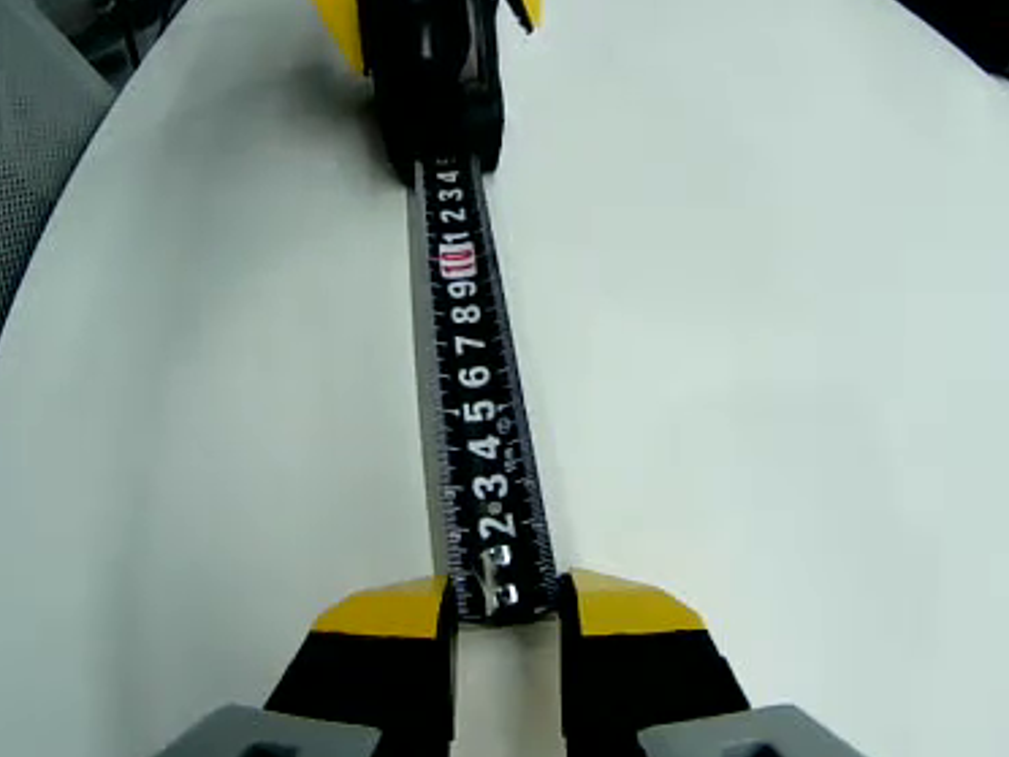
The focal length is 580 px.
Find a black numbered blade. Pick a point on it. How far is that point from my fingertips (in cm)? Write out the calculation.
Where the fingertips would meet: pixel (508, 571), depth ≈ 12.5 cm
Black numbered blade: pixel (484, 457), depth ≈ 13.0 cm
Forward = object depth − fingertip depth = 13.0 − 12.5 = 0.5 cm
Right of the fingertips ≈ -0.6 cm
Down from the fingertips ≈ -2.8 cm
Straight-line distance = √(forward² + right² + down²) = √(0.5² + (-0.6)² + (-2.8)²) = 2.9 cm
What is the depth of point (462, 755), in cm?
10.0
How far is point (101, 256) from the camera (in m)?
0.20
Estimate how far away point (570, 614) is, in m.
0.09
